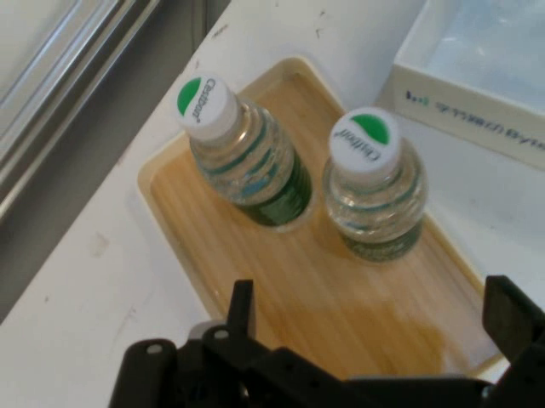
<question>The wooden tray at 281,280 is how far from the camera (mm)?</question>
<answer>Approximately 421 mm.</answer>
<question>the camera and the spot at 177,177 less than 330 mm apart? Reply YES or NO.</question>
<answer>NO.</answer>
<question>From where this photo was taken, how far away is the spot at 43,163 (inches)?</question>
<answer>Approximately 23.5 in.</answer>
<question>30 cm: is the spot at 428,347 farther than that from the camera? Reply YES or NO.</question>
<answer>YES.</answer>
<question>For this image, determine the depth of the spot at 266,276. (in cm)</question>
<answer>Approximately 42.6 cm.</answer>
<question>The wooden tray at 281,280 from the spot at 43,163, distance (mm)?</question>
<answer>Approximately 341 mm.</answer>
